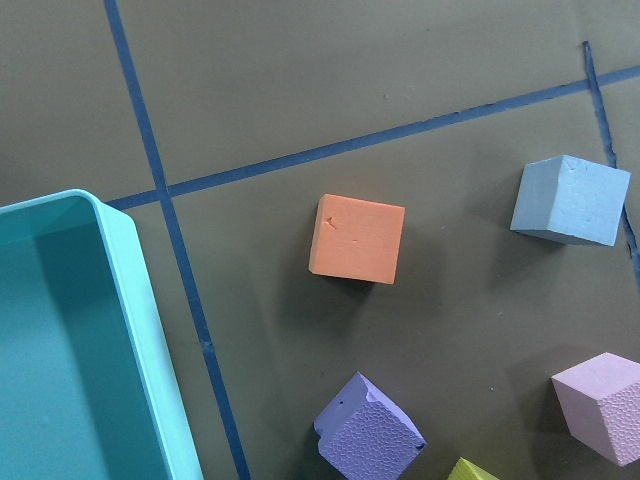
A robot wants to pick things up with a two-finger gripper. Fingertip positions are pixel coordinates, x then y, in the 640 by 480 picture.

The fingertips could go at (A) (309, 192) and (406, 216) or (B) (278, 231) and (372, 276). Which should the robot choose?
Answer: A

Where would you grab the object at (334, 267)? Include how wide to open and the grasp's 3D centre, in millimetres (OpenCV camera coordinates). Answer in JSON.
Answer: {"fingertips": [[301, 231], [401, 247]], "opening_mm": 83, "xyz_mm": [26, -2, 378]}

